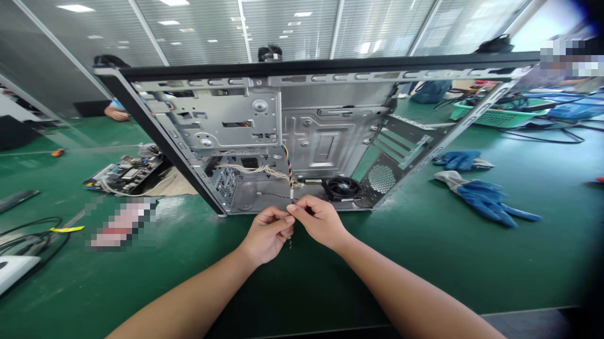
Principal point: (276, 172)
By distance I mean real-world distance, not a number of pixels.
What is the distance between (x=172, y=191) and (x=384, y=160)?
24.42 inches

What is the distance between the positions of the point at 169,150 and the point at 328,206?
0.871 ft

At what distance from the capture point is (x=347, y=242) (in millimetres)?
229

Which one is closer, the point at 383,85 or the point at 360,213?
the point at 383,85

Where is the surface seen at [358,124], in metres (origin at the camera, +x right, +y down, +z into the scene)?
(0.184, -0.144, 0.334)

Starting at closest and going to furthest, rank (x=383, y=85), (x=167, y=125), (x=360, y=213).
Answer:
(x=167, y=125), (x=383, y=85), (x=360, y=213)

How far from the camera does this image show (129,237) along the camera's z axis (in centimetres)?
40.8

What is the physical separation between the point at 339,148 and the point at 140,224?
0.629m

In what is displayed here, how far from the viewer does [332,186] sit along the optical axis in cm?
39.2

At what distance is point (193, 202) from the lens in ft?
1.448

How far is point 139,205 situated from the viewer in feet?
1.389

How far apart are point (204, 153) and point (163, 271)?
0.310 m

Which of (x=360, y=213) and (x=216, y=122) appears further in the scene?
(x=360, y=213)

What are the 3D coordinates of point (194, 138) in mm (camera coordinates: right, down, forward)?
(-110, -61, 198)

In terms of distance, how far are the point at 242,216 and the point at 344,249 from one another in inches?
9.79

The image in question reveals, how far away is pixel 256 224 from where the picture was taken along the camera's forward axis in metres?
0.280

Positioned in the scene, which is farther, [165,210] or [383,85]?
[165,210]

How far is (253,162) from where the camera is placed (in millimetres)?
439

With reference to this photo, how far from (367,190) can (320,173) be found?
143mm

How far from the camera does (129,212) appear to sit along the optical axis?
0.408 m

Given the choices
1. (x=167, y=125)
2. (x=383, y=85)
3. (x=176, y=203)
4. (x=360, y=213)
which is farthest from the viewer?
(x=176, y=203)

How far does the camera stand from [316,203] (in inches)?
9.88

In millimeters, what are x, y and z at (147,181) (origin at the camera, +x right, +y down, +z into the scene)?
(-478, 43, 547)
